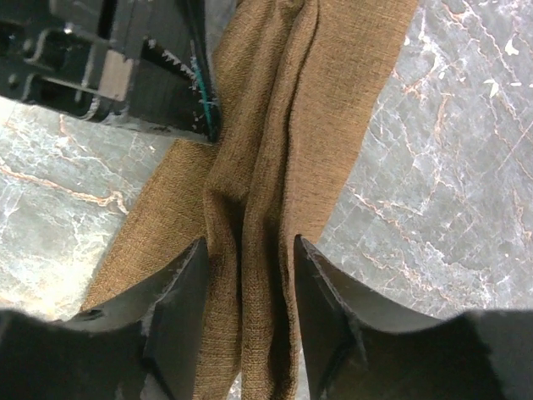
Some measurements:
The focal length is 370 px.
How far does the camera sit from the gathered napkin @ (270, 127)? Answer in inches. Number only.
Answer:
6.7
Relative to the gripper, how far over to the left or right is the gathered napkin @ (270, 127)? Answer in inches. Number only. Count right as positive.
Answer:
0.3
